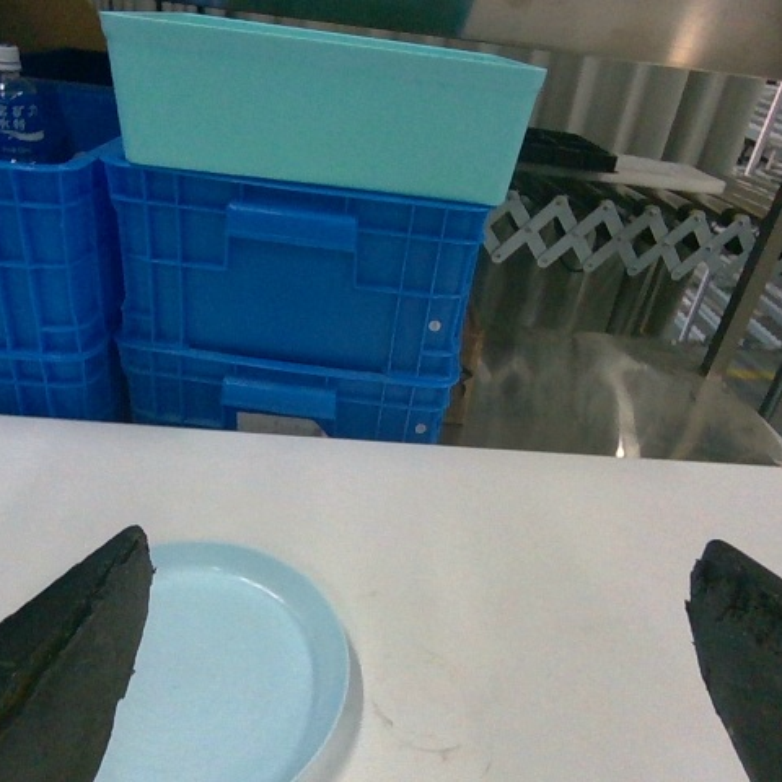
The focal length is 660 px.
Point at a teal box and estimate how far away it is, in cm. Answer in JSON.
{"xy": [320, 108], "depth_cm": 47.0}
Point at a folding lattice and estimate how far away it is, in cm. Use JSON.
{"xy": [615, 237], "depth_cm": 143.3}
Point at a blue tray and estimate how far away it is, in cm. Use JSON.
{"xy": [238, 668], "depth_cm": 36.6}
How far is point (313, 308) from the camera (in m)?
0.56
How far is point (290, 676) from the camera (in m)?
0.36
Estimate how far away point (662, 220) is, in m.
1.42
